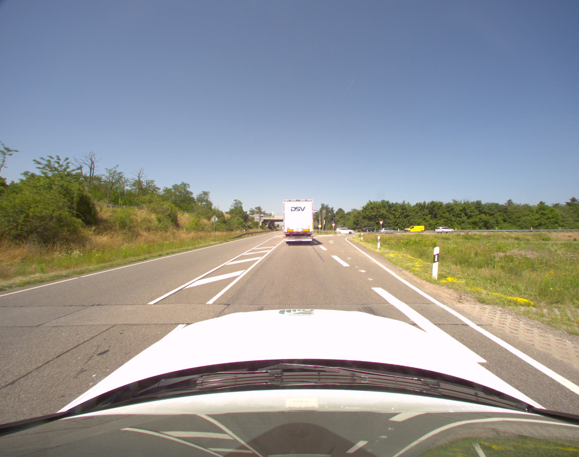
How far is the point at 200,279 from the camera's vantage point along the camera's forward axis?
6664 millimetres

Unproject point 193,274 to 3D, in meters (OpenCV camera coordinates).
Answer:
(-3.36, 1.58, 7.29)

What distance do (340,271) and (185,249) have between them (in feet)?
42.0

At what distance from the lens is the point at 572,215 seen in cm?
7315

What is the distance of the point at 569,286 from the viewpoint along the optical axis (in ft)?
16.2

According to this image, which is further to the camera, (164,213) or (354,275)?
(164,213)

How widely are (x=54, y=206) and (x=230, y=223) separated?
35.3 meters

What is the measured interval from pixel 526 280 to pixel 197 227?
2967cm

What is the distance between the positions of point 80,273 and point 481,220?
8876 cm

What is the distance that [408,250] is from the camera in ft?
48.3

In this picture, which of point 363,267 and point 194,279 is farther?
point 363,267

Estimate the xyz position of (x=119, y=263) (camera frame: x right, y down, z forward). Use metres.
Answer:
(-7.69, 1.61, 9.60)

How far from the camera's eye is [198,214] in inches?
1552

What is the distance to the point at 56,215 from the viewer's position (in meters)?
11.7

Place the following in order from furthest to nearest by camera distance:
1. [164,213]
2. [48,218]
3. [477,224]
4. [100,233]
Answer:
[477,224], [164,213], [100,233], [48,218]

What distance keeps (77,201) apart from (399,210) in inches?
2819

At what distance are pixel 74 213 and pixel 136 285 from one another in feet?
49.8

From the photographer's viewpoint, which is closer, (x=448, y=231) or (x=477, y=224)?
(x=448, y=231)

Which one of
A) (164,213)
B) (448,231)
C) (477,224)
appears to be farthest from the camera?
(477,224)

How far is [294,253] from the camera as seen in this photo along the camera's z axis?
43.2 ft

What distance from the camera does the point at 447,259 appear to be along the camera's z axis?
9570 mm

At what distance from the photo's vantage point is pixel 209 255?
41.3ft

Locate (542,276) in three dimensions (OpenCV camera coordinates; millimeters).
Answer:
(5913, 1149, 5139)
